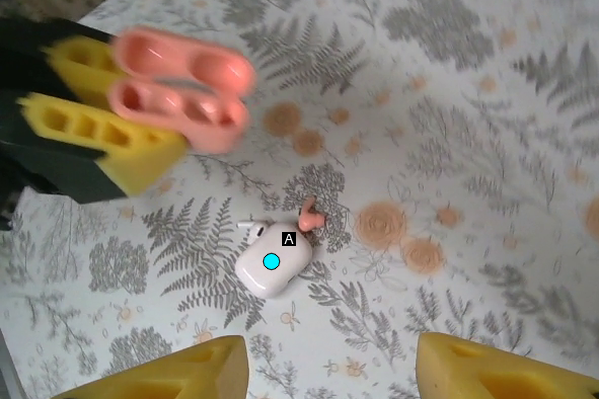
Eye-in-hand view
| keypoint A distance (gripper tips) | 21.8cm |
